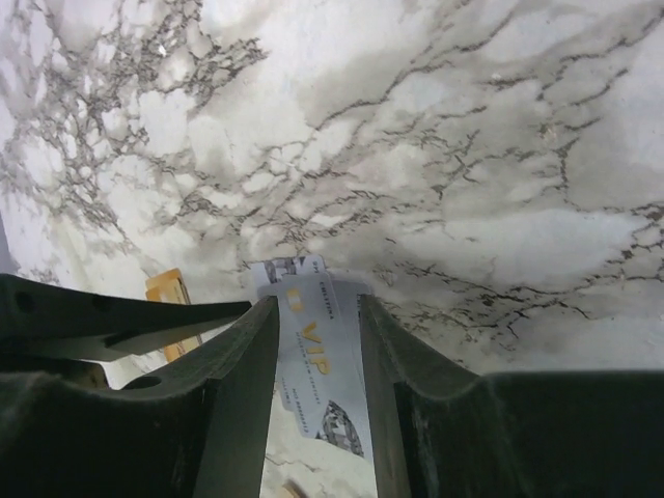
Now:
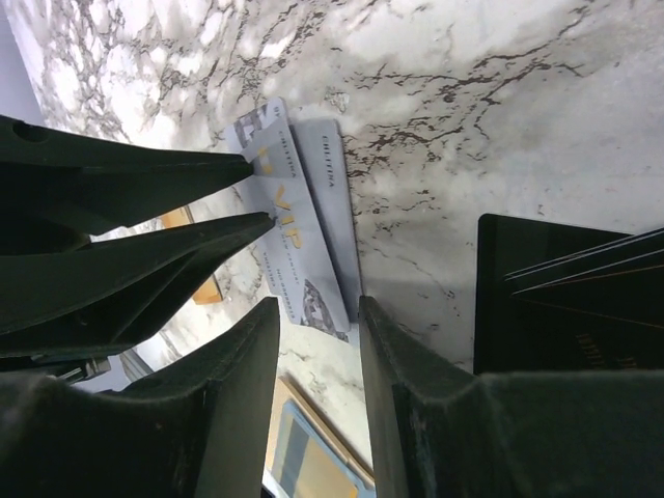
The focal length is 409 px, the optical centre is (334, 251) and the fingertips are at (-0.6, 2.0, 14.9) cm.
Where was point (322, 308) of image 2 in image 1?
[347, 425]
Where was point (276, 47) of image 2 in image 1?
[329, 219]
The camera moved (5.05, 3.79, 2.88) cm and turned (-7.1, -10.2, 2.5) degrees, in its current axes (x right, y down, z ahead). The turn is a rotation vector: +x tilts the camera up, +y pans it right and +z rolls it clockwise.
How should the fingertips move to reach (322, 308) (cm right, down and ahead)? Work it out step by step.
Match in image 1: (347, 425)
Lens distortion: small
Corrected for the turn = (347, 425) rotated by (7.1, 10.2, -2.5) degrees = (425, 369)
Disparity in x = 425 − 322 = 103 px
Pixels from centre = 425 − 334 = 91 px
Depth = (focal length × move right − pixels from centre × move ahead) ÷ disparity = (409 × 5.05 − 91 × 2.88) ÷ 103 = (2065.45 − 262.08) ÷ 103 = 1803.37 ÷ 103 = 17.5 cm
Right of the camera = (x − centre x) × depth ÷ focal length = (322 − 334) × 17.5 ÷ 409 = -0.5 cm
Down from the camera = (y − centre y) × depth ÷ focal length = (308 − 251) × 17.5 ÷ 409 = 2.4 cm
From the fingertips = (right, down, depth) − fingertips = (-0.5, 2.4, 17.5) − (-0.6, 2.0, 14.9) = (0.1, 0.4, 2.6) cm
Between the fingers? no
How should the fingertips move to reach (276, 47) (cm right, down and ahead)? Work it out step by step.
Match in image 1: (329, 219)
Lens distortion: small
Corrected for the turn = (329, 219) rotated by (7.1, 10.2, -2.5) degrees = (400, 165)
Disparity in x = 400 − 276 = 124 px
Pixels from centre = 400 − 334 = 66 px
Depth = (focal length × move right − pixels from centre × move ahead) ÷ disparity = (409 × 5.05 − 66 × 2.88) ÷ 124 = (2065.45 − 190.08) ÷ 124 = 1875.37 ÷ 124 = 15.1 cm
Right of the camera = (x − centre x) × depth ÷ focal length = (276 − 334) × 15.1 ÷ 409 = -2.1 cm
Down from the camera = (y − centre y) × depth ÷ focal length = (47 − 251) × 15.1 ÷ 409 = -7.5 cm
From the fingertips = (right, down, depth) − fingertips = (-2.1, -7.5, 15.1) − (-0.6, 2.0, 14.9) = (-1.5, -9.5, 0.2) cm
Between the fingers? no
